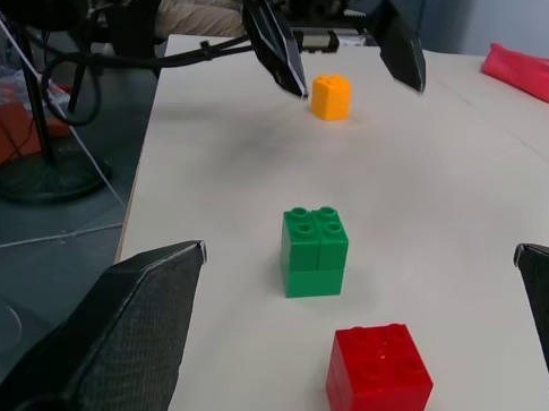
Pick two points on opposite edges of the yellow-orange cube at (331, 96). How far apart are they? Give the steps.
Real size ~ 4.5 cm
Opposite edges: (330, 120), (333, 74)
Size in pixels = sqrt((333 - 330)**2 + (120 - 74)**2) = 46 px
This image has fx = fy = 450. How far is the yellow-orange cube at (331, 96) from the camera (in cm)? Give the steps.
Distance = focal length * real size / size in pixels = 450 * 4.5 / 46 = 44.0 cm
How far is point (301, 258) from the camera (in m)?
0.225
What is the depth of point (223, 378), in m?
0.191
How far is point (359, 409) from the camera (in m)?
0.154
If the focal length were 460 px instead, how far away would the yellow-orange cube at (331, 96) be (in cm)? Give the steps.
Distance = focal length * real size / size in pixels = 460 * 4.5 / 46 = 45.0 cm
